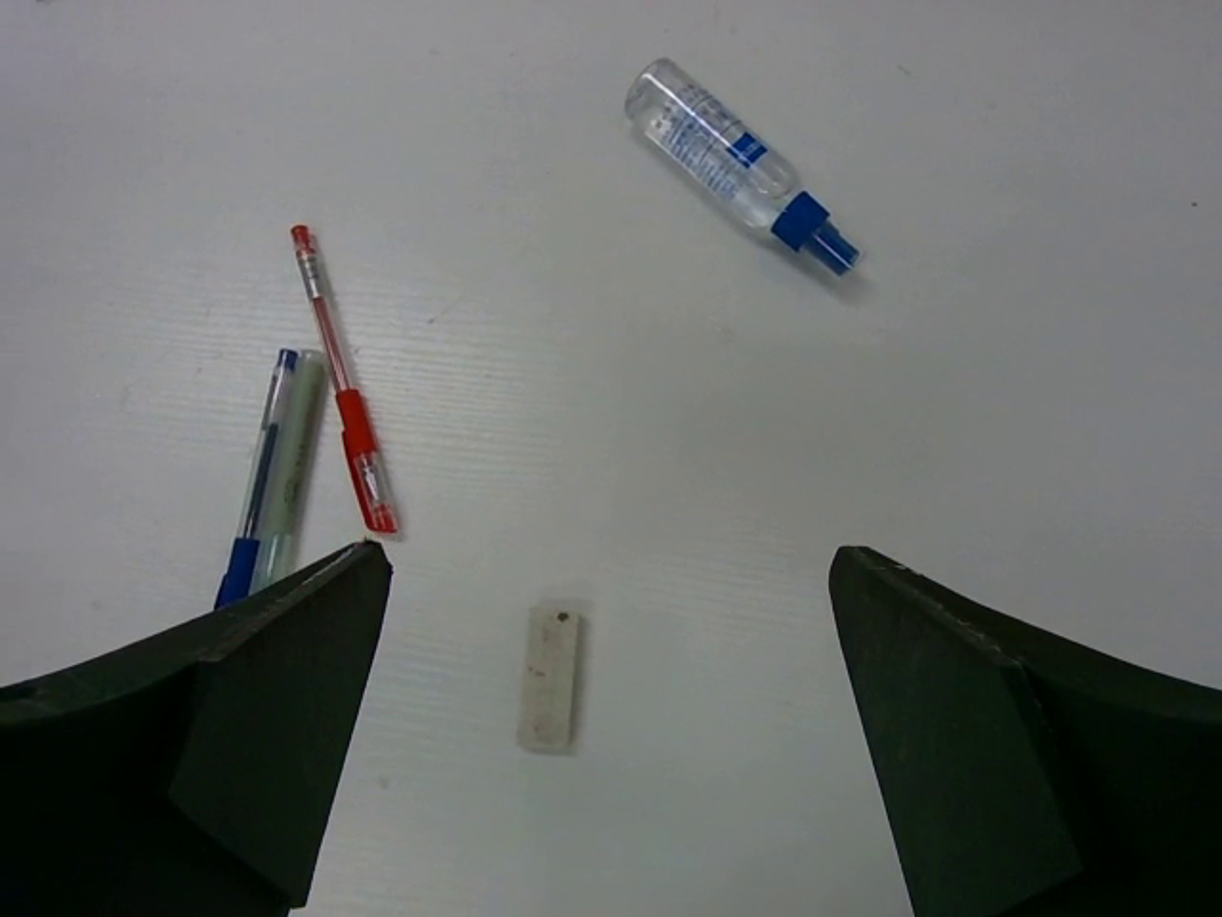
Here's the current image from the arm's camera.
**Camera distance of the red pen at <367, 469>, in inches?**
Looks like 12.5 in.

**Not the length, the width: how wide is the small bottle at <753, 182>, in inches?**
1.2 in, roughly.

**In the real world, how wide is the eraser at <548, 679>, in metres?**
The eraser at <548, 679>: about 0.020 m.

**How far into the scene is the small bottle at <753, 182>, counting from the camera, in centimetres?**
Roughly 32.9 cm.

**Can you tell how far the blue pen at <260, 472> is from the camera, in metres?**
The depth is 0.317 m.

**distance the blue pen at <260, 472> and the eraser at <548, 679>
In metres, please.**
0.149 m

